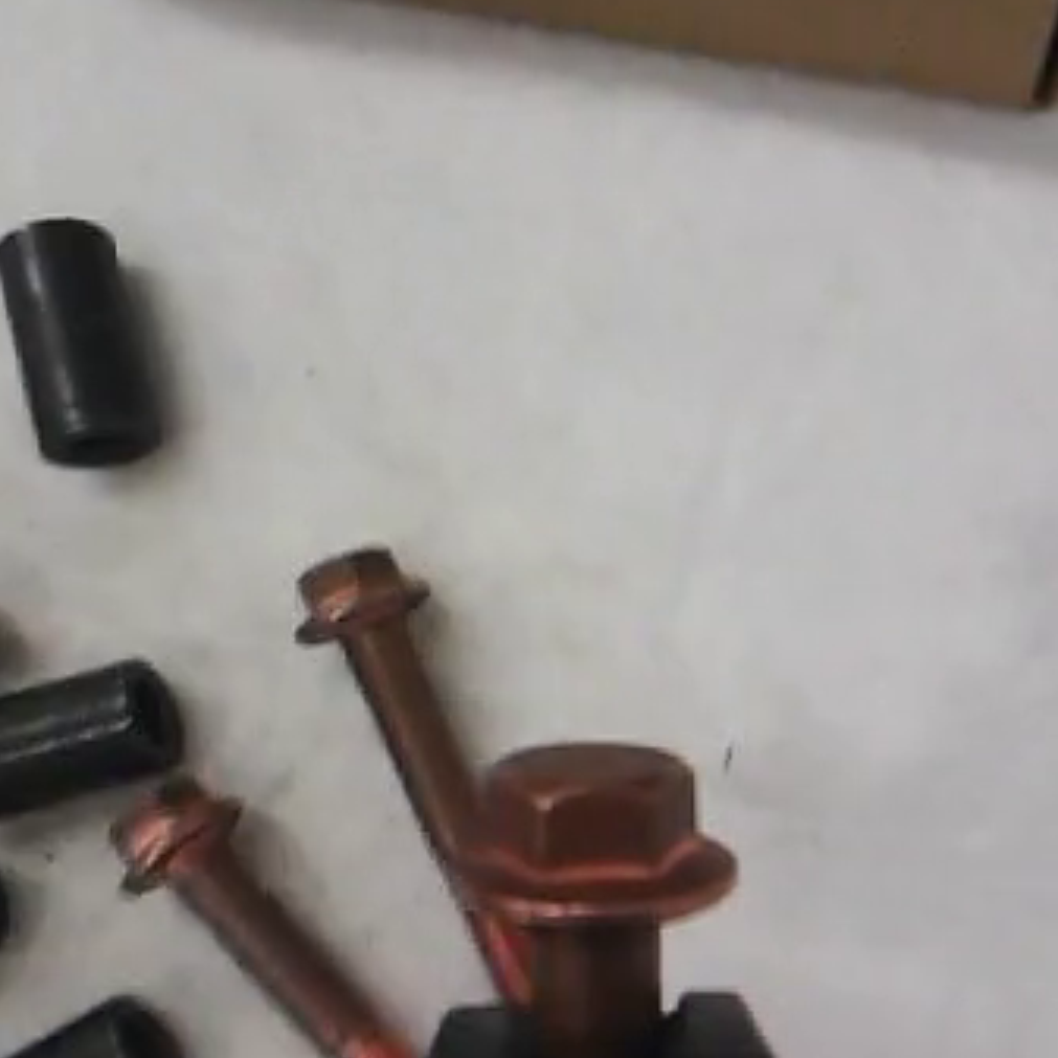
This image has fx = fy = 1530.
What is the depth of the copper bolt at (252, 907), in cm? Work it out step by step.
True span ~ 5.1 cm
Endpoints: (139, 808), (410, 1046)
Span in the image = sqrt((410 - 139)**2 + (1046 - 808)**2) = 361 px
Depth = focal length * true span / span in the image = 1530 * 5.1 / 361 = 21.6 cm
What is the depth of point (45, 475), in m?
0.24
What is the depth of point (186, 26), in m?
0.24
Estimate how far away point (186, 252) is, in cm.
24.1
